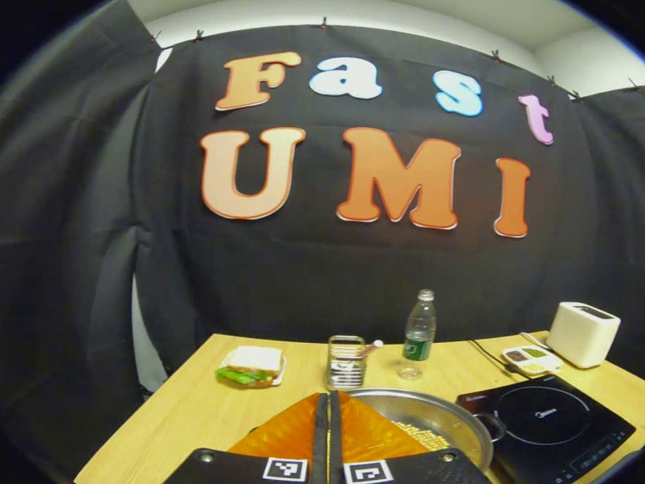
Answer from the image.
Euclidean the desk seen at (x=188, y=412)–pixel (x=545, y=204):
123 cm
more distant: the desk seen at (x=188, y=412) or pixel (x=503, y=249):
pixel (x=503, y=249)
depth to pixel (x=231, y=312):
81 cm
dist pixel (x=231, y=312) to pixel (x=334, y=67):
99 cm
